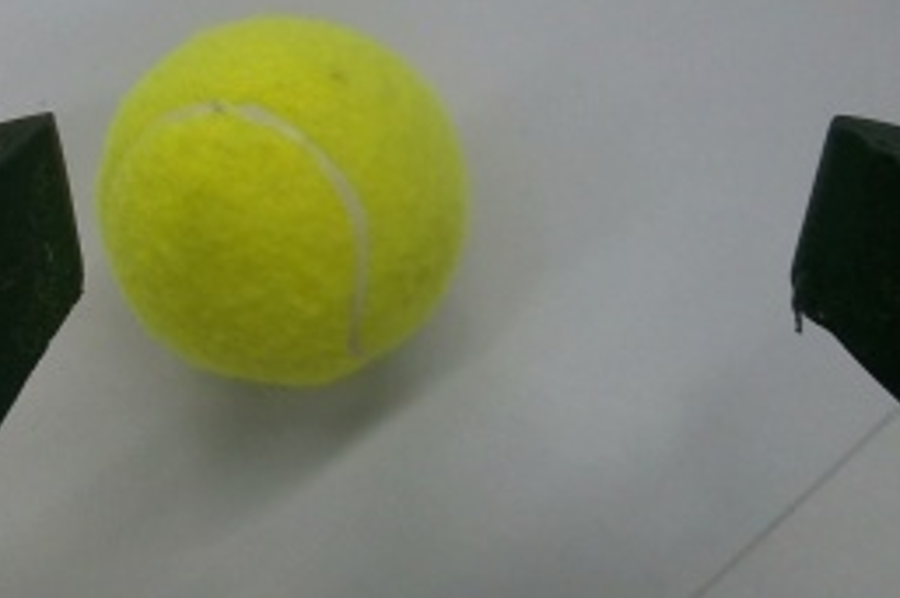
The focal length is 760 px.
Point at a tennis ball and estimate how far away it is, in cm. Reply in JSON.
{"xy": [281, 173], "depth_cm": 10.9}
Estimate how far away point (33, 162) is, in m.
0.083
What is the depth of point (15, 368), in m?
0.078
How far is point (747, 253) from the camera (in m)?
0.180
